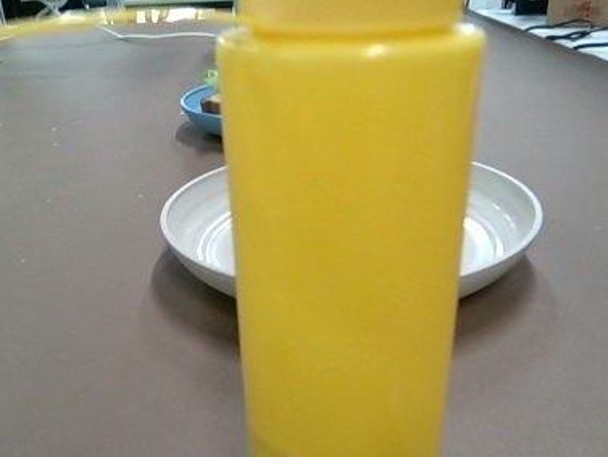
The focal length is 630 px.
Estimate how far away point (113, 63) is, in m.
0.973
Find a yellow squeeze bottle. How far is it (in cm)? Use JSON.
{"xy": [349, 68], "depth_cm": 9.0}
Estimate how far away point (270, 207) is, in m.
0.106
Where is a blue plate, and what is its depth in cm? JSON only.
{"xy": [208, 121], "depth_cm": 53.9}
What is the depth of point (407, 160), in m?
0.096
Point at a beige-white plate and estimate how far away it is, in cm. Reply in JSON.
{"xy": [505, 217], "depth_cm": 33.5}
